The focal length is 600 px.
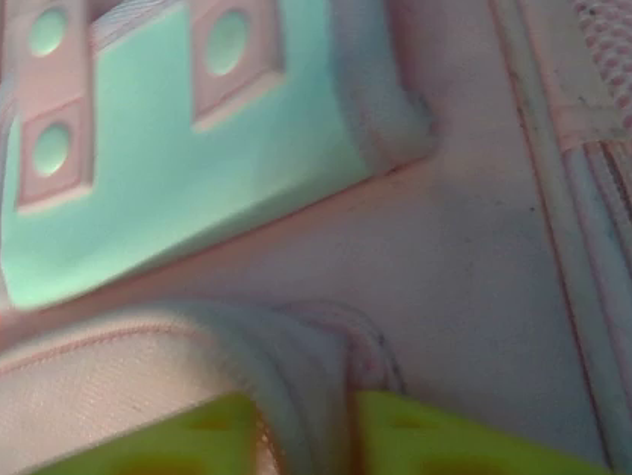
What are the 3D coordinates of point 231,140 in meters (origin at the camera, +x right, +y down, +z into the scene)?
(-0.017, -0.019, 0.117)

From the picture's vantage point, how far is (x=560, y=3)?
0.106m

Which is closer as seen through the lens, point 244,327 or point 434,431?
point 434,431

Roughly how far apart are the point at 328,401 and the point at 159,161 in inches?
2.49

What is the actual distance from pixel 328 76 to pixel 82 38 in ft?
0.251

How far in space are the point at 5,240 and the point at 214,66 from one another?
0.262 feet

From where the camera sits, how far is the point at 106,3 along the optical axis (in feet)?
0.495

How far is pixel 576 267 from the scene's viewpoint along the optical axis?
9.6cm

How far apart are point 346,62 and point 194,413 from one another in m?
0.063

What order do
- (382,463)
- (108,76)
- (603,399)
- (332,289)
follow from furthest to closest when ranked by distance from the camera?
1. (108,76)
2. (332,289)
3. (603,399)
4. (382,463)

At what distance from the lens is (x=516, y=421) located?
9.6 centimetres

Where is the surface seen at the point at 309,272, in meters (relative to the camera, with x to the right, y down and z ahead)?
(-0.001, 0.007, 0.117)

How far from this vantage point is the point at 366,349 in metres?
0.107

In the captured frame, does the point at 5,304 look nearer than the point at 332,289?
No

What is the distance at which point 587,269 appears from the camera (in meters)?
0.096

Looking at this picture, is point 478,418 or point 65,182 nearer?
point 478,418

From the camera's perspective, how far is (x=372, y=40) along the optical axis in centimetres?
10.4

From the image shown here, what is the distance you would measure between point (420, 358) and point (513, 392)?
1.6 cm

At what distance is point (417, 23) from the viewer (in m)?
0.112

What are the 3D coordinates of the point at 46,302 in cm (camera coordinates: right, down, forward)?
(-6.8, 1.6, 14.9)

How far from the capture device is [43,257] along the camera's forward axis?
0.147 meters

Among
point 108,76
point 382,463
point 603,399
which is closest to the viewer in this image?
point 382,463

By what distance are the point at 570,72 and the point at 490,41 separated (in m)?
0.015
